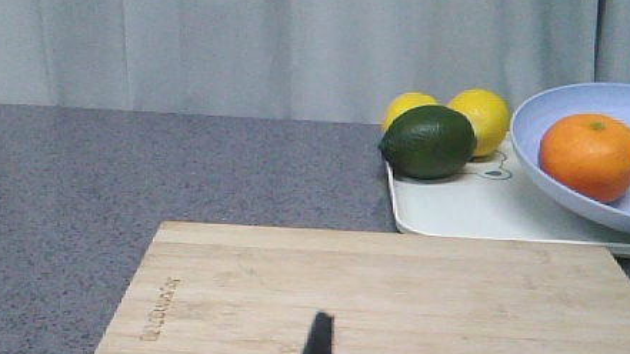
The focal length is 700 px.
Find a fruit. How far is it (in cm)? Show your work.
Position in the image: (592, 152)
Endpoints: (573, 189), (609, 116)
Apparent size = √((609 − 573)² + (189 − 116)²) = 81 px
True size ≈ 7.0 cm
Depth = focal length × true size ÷ apparent size = 700 × 7.0 ÷ 81 = 60.5 cm
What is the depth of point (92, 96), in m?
0.812
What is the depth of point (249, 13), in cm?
76.0
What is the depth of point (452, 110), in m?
0.640
